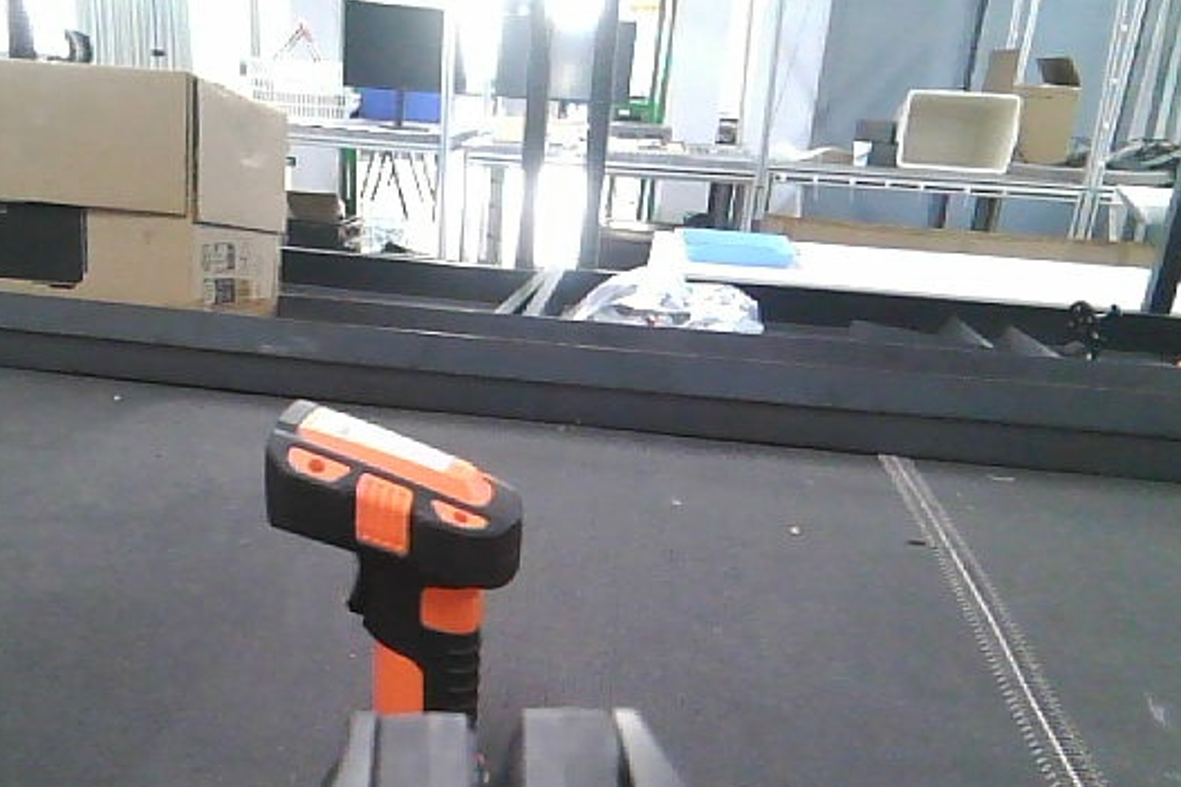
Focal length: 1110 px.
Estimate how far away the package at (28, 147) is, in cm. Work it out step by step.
Actual size ~ 21.6 cm
Edge pixels: (16, 290), (36, 64)
Size in the image = sqrt((36 - 16)**2 + (290 - 64)**2) = 227 px
Depth = focal length * actual size / size in the image = 1110 * 21.6 / 227 = 105.6 cm
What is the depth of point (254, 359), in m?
1.087
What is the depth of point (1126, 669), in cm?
66.0
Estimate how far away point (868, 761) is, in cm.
56.2
